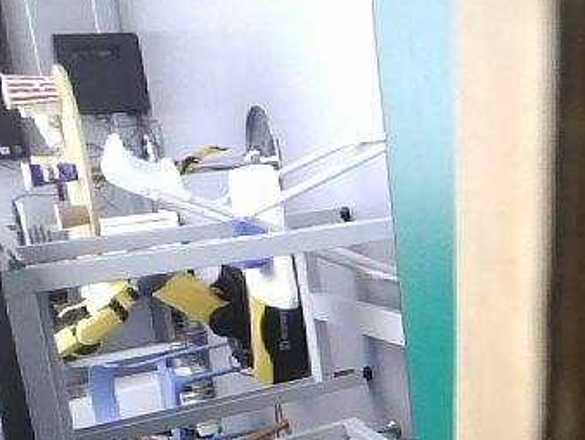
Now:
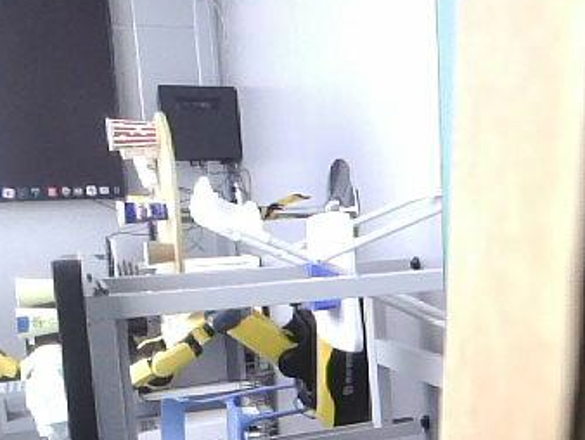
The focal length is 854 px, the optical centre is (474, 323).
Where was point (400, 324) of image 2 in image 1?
[335, 276]
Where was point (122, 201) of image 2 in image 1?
[26, 163]
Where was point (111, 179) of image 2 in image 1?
[11, 138]
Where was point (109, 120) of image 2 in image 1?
[4, 76]
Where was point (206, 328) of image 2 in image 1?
[130, 291]
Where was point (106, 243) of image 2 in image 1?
[12, 206]
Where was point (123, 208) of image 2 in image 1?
[29, 171]
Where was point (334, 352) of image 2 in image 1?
[268, 309]
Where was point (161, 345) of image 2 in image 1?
[84, 312]
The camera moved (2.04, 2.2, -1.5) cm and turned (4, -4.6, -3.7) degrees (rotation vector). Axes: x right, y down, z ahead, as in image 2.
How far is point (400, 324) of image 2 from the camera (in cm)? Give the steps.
In image 1: (335, 276)
Lens distortion: small
With the camera's turn undone = (335, 276) rotated by (-4, 4.6, 3.7) degrees = (406, 329)
Parallax in x = 406 - 400 = 6 px, too small to triangulate
Depth by eye ≈ 479.1 cm
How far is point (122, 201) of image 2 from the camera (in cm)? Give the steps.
In image 1: (26, 163)
Lens distortion: too large to triangulate
Depth by eye ≈ 585.0 cm
